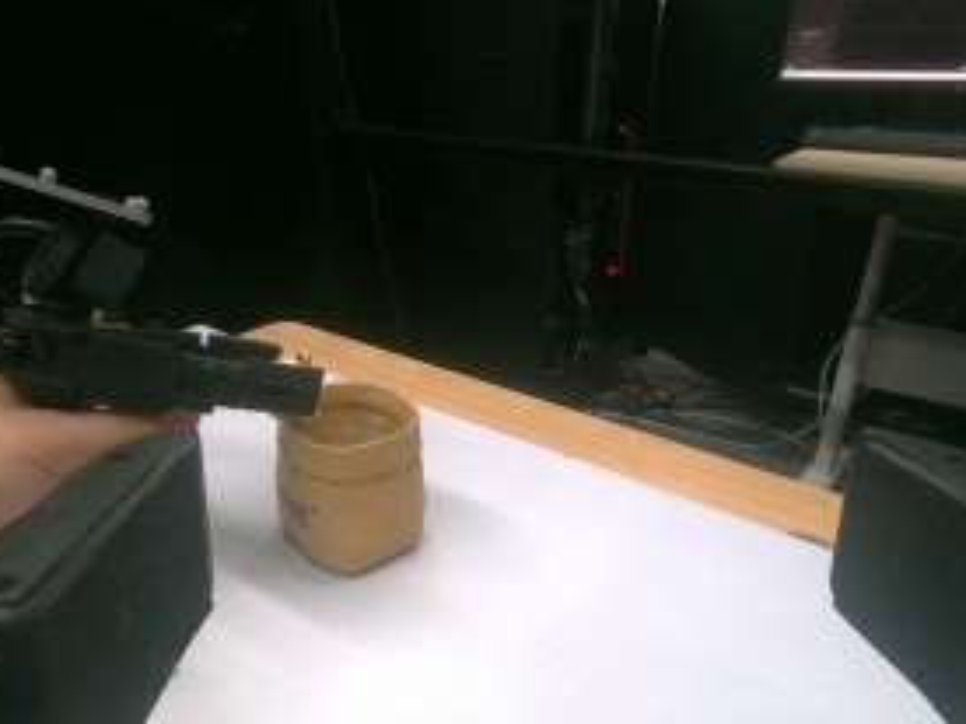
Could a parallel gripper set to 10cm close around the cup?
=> yes
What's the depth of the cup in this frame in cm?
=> 36.5
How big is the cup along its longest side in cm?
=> 10.1
